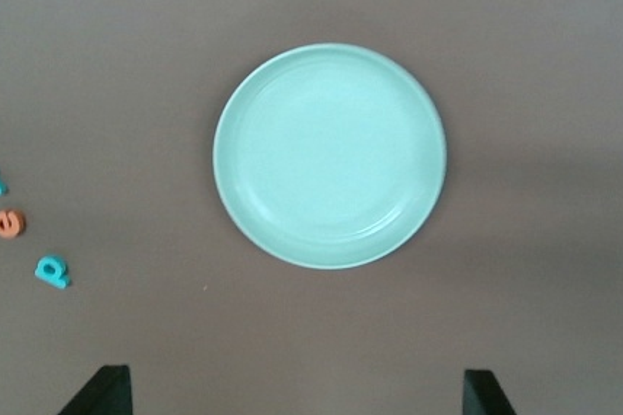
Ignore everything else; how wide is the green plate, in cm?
19.9
